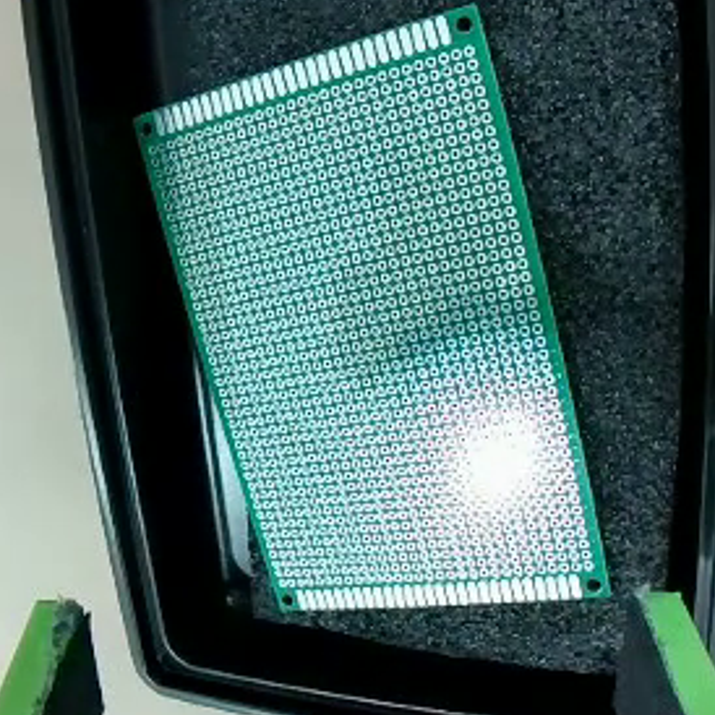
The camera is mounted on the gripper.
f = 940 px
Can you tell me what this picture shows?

A perforated circuit board lies at an angle on a dark speckled surface inside a black tray, with a bright reflection on it and gripper tips at the lower corners.

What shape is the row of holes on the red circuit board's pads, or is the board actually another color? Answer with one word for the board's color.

Green

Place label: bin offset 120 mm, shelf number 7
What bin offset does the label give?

The label gives a bin offset of 120 mm.

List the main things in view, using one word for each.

Board, tray, foam, gripper

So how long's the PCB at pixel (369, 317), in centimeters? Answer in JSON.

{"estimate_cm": 12.2}

